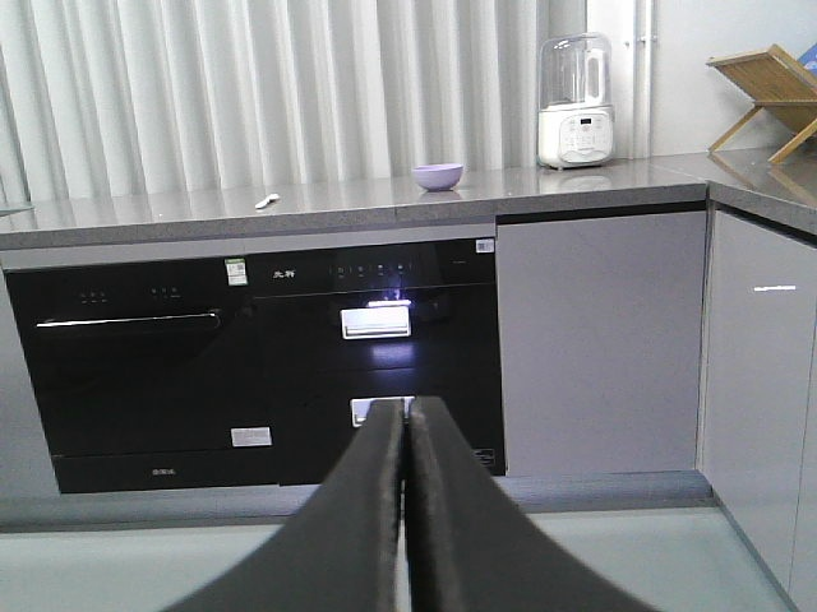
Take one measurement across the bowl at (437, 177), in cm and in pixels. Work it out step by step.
Real span: about 11.4 cm
Edges: (414, 177), (460, 177)
Apparent span = 460 - 414 = 46 px
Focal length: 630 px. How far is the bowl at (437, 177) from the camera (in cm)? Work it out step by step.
Distance = focal length * real span / apparent span = 630 * 11.4 / 46 = 156.1 cm
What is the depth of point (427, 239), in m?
1.443
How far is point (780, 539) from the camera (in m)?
1.233
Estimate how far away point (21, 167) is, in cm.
212.1
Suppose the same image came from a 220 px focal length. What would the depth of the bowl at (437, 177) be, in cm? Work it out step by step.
Distance = focal length * real span / apparent span = 220 * 11.4 / 46 = 54.5 cm
